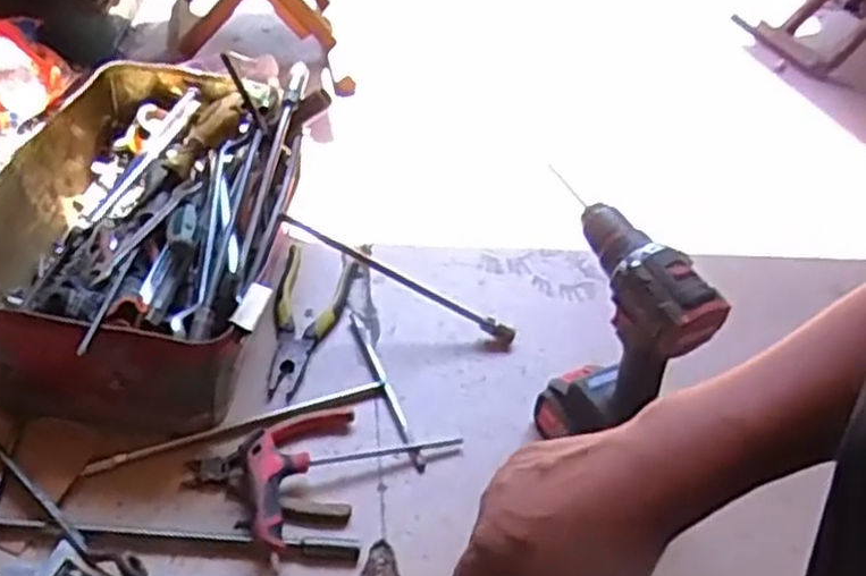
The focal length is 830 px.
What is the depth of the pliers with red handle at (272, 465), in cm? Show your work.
Endpoints: (183, 482), (354, 419)
Physical span ≈ 15.8 cm
Span in pixels = √((354 − 183)² + (482 − 419)²) = 182 px
Depth = focal length × physical span / span in pixels = 830 × 15.8 / 182 = 72.1 cm
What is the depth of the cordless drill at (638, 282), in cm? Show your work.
Endpoints: (553, 167), (553, 438)
Physical span ≈ 23.3 cm
Span in pixels = 438 − 167 = 271 px
Depth = focal length × physical span / span in pixels = 830 × 23.3 / 271 = 71.4 cm
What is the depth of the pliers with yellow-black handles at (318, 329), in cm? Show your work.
Endpoints: (357, 262), (267, 400)
Physical span ≈ 16.8 cm
Span in pixels = √((357 − 267)² + (400 − 262)²) = 165 px
Depth = focal length × physical span / span in pixels = 830 × 16.8 / 165 = 84.5 cm
